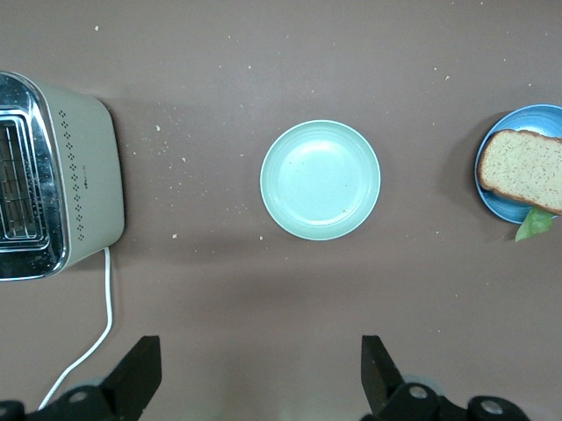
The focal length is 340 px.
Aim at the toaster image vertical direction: up
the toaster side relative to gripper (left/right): left
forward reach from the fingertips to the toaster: 9.9 inches
